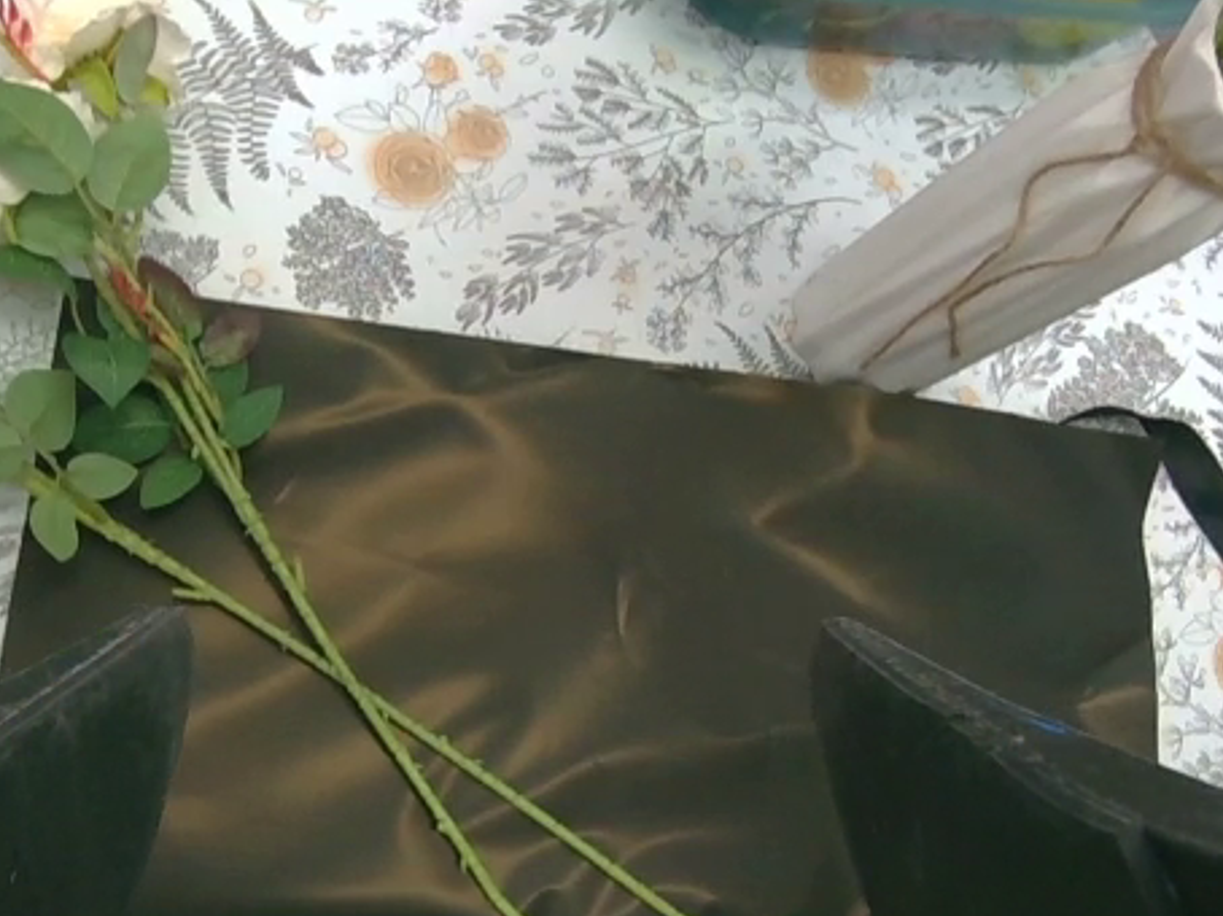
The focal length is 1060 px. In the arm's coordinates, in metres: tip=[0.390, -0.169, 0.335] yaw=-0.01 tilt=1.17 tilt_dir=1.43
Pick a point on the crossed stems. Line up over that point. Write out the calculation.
Crossed stems: pixel (378, 728)
Where the gripper would land: (284, 744)
Offset right in the picture ≈ 0.038 m
Offset up in the picture ≈ 0.007 m
Picture right, in the arm's axes = (cos(yaw), sin(yaw)) = (cos(-0.01), sin(-0.01)) = (1.000, -0.010)
Picture up, in the arm's axes = (-sin(yaw), cos(yaw)) = (0.010, 1.000)
Move = offset right * picture right + offset up * picture up = 0.038 * (1.000, -0.010) + 0.007 * (0.010, 1.000) = (0.038, 0.007) m
Goal = tip + move = (0.390, -0.169) + (0.038, 0.007) = (0.428, -0.162) m
Length of the move = sqrt(0.038^2 + 0.007^2) = 0.039 m
Already lined up (within 0.02 m)? 0.039 >= 0.02, so no
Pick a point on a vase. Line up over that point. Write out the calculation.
Vase: pixel (1014, 233)
Where the gripper would land: (284, 744)
Offset right in the picture ≈ 0.243 m
Offset up in the picture ≈ 0.186 m
Picture right, in the arm's axes = (cos(yaw), sin(yaw)) = (cos(-0.01), sin(-0.01)) = (1.000, -0.010)
Picture up, in the arm's axes = (-sin(yaw), cos(yaw)) = (0.010, 1.000)
Move = offset right * picture right + offset up * picture up = 0.243 * (1.000, -0.010) + 0.186 * (0.010, 1.000) = (0.245, 0.184) m
Goal = tip + move = (0.390, -0.169) + (0.245, 0.184) = (0.635, 0.015) m
Length of the move = sqrt(0.245^2 + 0.184^2) = 0.306 m
Already lined up (within 0.02 m)? 0.306 >= 0.02, so no
